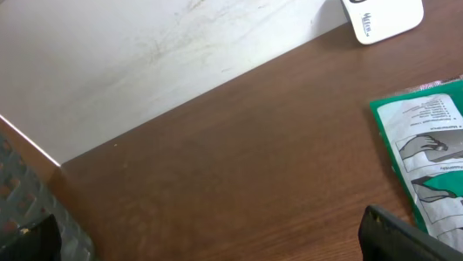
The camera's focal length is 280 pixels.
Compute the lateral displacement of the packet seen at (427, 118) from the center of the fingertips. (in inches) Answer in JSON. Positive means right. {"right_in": 8.3}
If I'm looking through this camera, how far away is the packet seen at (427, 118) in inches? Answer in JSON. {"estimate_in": 10.4}
